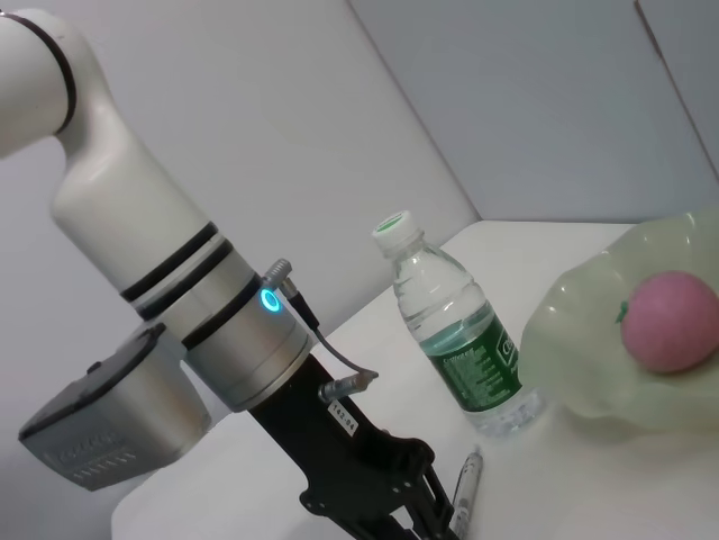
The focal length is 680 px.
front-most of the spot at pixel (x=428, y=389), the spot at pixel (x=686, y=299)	spot at pixel (x=686, y=299)
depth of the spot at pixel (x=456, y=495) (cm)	45.8
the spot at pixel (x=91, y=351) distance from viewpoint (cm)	82.5
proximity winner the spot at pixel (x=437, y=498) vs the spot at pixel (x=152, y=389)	spot at pixel (x=152, y=389)
